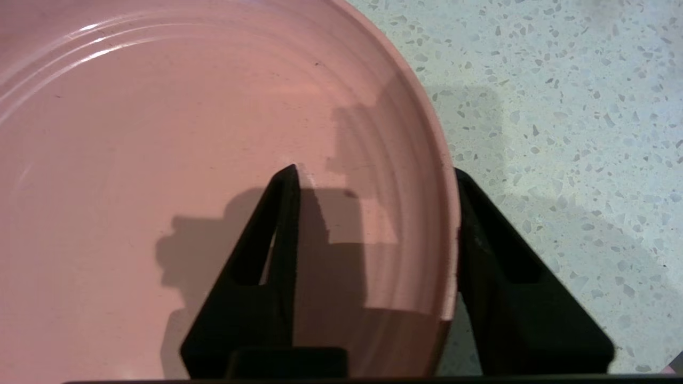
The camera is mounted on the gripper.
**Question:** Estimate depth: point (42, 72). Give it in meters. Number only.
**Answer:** 0.161

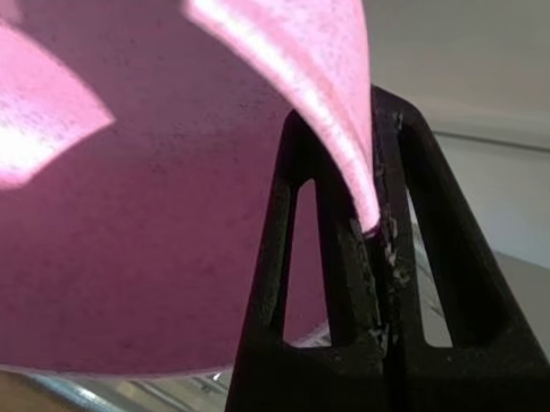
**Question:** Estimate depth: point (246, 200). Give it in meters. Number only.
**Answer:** 0.183

